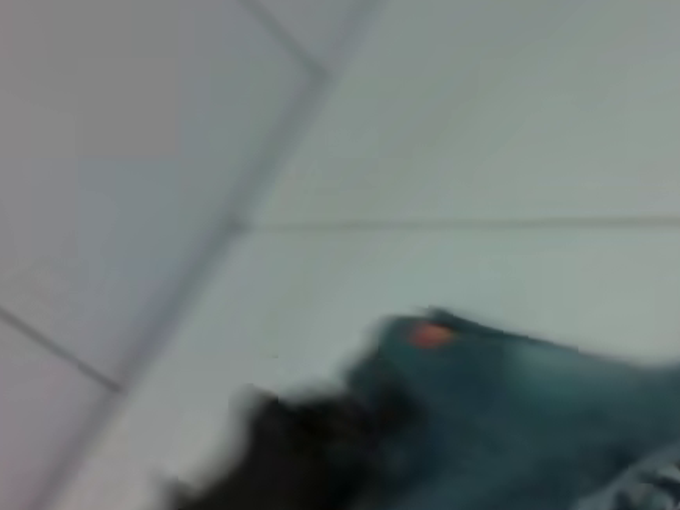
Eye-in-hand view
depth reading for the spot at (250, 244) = 0.881 m
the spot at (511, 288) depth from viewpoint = 0.568 m
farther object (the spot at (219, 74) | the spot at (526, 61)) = the spot at (219, 74)
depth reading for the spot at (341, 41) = 1.004 m
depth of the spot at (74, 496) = 0.821 m
